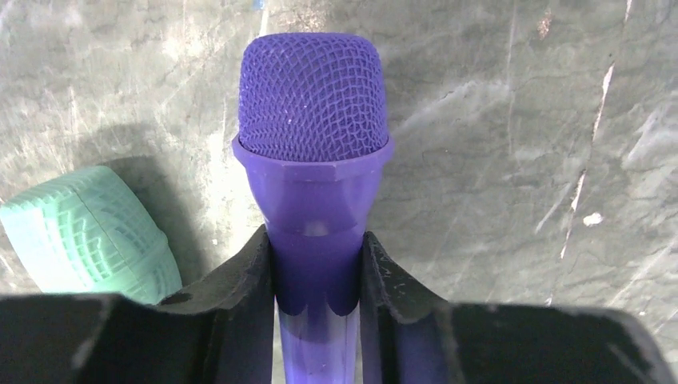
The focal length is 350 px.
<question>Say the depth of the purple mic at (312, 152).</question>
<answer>The camera is 9.1 cm from the purple mic at (312, 152).</answer>
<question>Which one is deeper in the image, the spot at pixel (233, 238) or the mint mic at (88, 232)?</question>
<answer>The farther one is the spot at pixel (233, 238).</answer>
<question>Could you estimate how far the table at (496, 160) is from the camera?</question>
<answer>13.6 cm or so.</answer>
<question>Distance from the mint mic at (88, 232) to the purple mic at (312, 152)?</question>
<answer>roughly 8.7 cm</answer>
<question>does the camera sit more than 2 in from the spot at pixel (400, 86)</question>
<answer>Yes.</answer>
